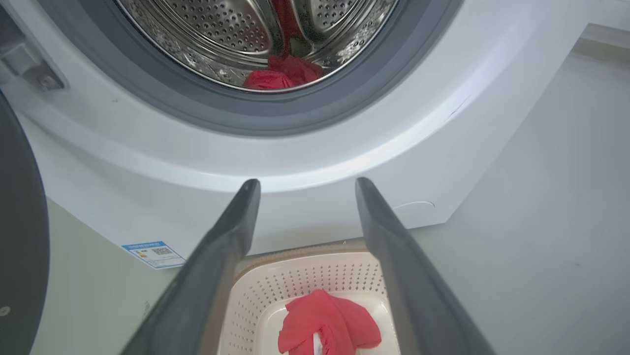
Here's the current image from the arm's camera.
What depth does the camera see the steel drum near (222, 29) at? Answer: Approx. 545 millimetres.
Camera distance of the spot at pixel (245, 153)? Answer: Approx. 307 millimetres.
